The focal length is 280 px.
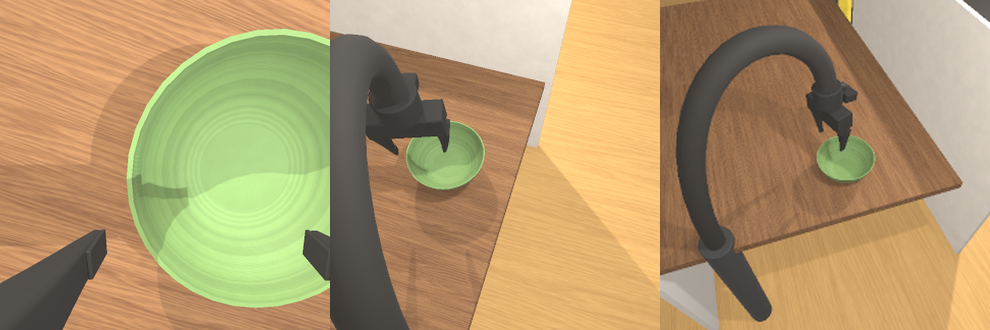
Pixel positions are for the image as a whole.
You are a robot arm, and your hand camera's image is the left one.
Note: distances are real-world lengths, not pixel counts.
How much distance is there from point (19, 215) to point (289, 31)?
0.230 metres

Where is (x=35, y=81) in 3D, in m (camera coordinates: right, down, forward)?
(-0.095, -0.061, 0.216)

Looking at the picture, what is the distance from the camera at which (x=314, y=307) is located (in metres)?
0.239

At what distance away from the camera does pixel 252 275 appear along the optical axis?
0.654ft

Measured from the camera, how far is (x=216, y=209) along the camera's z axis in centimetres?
22.3

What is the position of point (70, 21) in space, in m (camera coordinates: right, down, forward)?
(-0.066, -0.101, 0.210)

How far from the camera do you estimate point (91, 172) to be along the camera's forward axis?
0.225 m

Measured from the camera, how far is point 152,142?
0.187 meters

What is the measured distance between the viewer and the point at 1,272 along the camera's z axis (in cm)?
23.8

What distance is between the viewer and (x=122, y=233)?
0.232 m

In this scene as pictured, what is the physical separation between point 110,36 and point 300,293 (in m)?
0.223

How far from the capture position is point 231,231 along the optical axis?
0.221m

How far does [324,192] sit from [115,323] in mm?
208

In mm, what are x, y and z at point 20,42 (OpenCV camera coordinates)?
(-102, -87, 213)

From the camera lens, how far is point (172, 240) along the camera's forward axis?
19.7 cm
